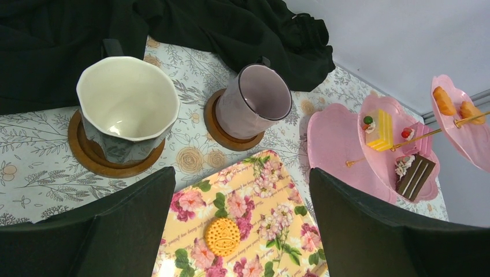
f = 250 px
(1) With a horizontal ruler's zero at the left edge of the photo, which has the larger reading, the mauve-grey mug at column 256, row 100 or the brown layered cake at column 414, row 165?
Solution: the brown layered cake
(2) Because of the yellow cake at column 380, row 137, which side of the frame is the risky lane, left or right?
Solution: right
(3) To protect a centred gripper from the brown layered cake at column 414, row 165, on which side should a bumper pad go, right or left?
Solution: right
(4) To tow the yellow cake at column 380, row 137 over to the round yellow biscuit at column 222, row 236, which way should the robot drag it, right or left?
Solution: left
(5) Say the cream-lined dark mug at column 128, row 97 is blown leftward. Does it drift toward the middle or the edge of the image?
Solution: the edge
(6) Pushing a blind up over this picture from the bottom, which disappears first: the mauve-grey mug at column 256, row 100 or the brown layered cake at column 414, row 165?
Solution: the brown layered cake
